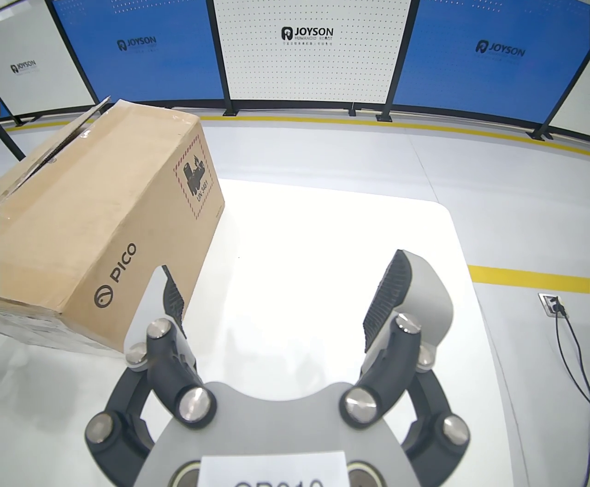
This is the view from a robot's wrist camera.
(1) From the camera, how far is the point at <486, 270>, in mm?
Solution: About 1109 millimetres from the camera.
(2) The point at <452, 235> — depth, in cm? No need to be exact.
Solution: It's about 38 centimetres away.
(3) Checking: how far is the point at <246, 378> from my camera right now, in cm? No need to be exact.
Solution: The point at <246, 378> sits about 27 centimetres away.
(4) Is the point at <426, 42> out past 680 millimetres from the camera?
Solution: yes
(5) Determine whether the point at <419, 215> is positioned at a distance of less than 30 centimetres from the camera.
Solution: no
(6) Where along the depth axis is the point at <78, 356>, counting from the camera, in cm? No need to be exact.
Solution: 28 centimetres, roughly.
